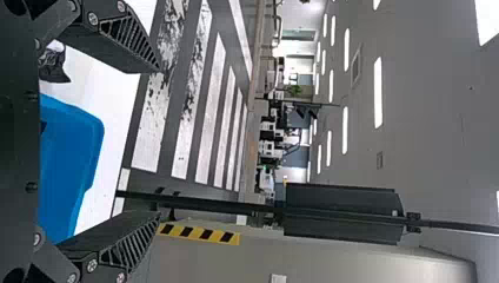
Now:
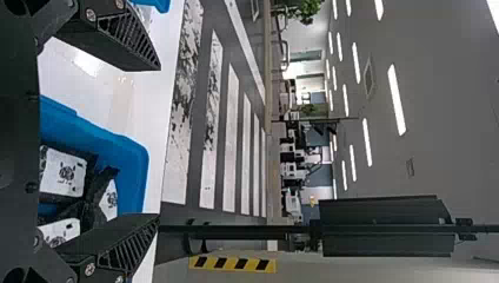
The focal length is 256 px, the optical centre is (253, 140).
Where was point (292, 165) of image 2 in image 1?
[270, 144]
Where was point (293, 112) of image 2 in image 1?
[278, 91]
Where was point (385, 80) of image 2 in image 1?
[370, 72]
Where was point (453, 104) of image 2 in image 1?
[428, 105]
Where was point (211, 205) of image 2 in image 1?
[183, 176]
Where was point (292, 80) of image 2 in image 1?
[281, 59]
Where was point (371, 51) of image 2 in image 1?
[362, 40]
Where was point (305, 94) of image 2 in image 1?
[293, 75]
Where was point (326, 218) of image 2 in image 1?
[291, 201]
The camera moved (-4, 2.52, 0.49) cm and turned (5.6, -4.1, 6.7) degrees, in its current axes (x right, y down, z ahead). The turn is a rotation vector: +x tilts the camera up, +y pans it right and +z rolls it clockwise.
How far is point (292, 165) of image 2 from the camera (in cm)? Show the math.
Same point in image 1: (270, 144)
Lens distortion: small
Without the rotation = (270, 144) rotated by (-5.6, 4.1, -6.7) degrees = (290, 166)
Shift in x = 290 - 292 = -2 px, too small to triangulate
Depth by eye ≈ 979.3 cm
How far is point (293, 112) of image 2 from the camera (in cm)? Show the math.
Same point in image 1: (278, 91)
Lens distortion: small
Without the rotation = (278, 91) rotated by (-5.6, 4.1, -6.7) degrees = (292, 113)
Shift in x = 292 - 293 = -1 px, too small to triangulate
Depth by eye ≈ 949.4 cm
